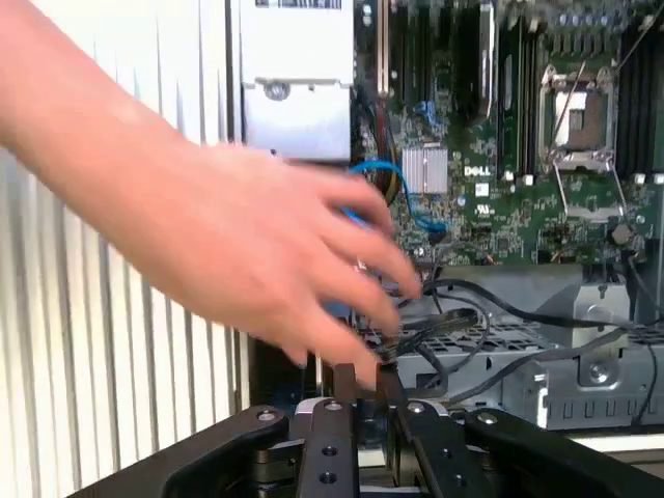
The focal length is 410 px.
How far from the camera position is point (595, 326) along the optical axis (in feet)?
1.074

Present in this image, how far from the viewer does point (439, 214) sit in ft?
1.313

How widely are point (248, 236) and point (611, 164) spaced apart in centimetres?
39.6

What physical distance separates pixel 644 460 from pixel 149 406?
1.349 feet

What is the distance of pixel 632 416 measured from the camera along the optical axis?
34.6 cm

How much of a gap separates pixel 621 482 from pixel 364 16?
39.3 centimetres

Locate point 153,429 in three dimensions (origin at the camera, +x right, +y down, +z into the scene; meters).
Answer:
(-0.178, 0.174, 0.406)

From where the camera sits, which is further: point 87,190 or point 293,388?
point 293,388

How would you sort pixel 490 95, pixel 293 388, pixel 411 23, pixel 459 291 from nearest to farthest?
pixel 293 388, pixel 490 95, pixel 411 23, pixel 459 291

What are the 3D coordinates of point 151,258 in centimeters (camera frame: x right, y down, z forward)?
(-7.2, 0.2, 16.6)

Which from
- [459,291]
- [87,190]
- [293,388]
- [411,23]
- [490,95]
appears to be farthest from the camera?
[459,291]

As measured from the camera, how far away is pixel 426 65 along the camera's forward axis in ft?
1.262

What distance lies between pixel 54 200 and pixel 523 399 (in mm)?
438

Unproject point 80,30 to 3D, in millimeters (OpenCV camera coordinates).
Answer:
(-230, -206, 373)

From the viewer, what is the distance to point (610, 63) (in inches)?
15.80

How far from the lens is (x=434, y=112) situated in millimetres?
391

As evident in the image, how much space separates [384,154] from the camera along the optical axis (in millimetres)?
324

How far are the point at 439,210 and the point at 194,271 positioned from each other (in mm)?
289

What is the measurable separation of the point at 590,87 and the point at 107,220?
1.468ft

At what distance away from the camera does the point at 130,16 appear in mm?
377

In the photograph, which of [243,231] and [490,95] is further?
[490,95]

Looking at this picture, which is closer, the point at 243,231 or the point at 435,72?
the point at 243,231

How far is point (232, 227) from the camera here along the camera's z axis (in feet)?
0.543
